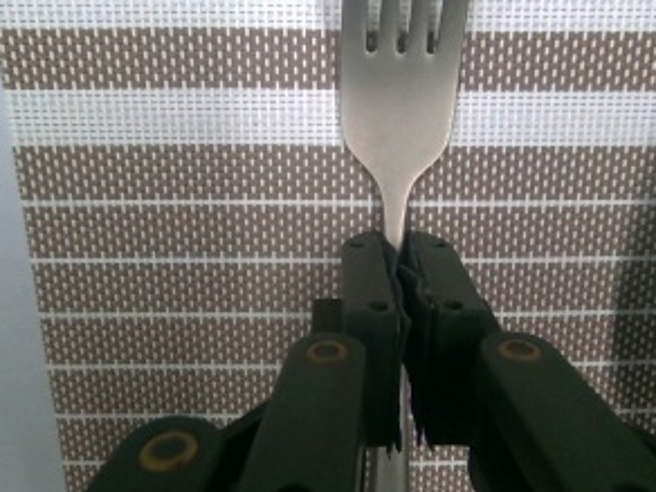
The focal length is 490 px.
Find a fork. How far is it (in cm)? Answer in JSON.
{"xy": [398, 77], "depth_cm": 9.8}
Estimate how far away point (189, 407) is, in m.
0.118
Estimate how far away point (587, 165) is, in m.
0.105
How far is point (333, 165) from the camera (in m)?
0.104
